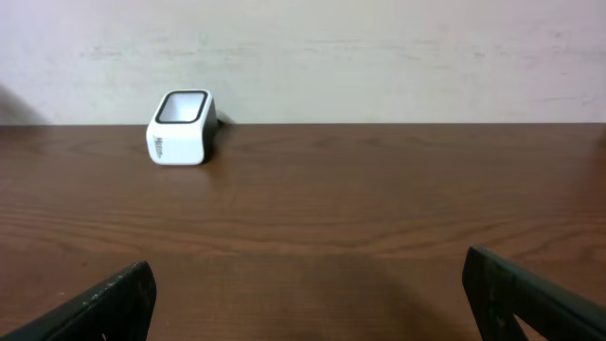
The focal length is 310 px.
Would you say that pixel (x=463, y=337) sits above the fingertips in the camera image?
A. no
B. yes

A

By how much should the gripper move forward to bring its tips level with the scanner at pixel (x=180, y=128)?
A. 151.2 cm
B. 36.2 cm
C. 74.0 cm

B

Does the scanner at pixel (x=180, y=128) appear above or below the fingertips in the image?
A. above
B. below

A

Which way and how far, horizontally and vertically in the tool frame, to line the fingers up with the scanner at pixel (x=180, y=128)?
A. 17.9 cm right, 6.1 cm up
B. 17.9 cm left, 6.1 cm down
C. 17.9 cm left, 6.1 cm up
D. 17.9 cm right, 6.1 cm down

B

